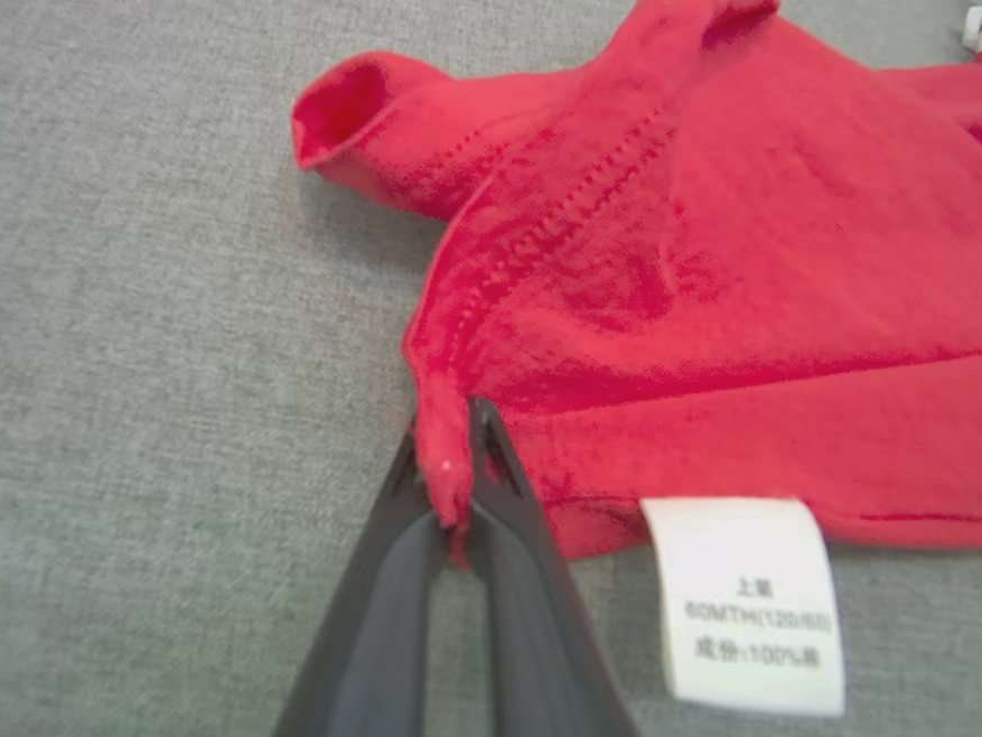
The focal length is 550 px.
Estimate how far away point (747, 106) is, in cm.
12.2
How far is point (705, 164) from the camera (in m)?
0.117
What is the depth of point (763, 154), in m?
0.121
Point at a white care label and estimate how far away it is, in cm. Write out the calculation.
Pixel: (749, 605)
Endpoints: (732, 497), (759, 713)
Size in the image = sqrt((759 - 732)**2 + (713 - 497)**2) = 218 px
True size ~ 3.2 cm
Distance = focal length * true size / size in the image = 550 * 3.2 / 218 = 8.1 cm
